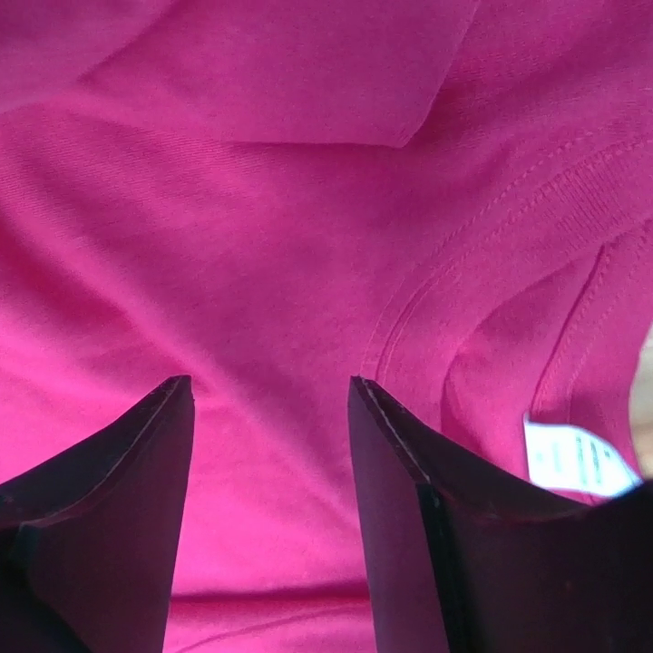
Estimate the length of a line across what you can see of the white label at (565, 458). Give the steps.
Physical span ≈ 3.2 cm
Edge pixels: (527, 450), (636, 473)
Span in the image = sqrt((636 - 527)^2 + (473 - 450)^2) = 111 px
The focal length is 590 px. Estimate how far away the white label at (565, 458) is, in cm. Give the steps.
Depth = focal length * physical span / span in the image = 590 * 3.2 / 111 = 17.0 cm
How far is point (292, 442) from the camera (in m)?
0.195
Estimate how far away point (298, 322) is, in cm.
17.5
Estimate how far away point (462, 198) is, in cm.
14.9
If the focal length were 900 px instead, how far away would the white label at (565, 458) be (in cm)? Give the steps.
Depth = focal length * physical span / span in the image = 900 * 3.2 / 111 = 25.9 cm
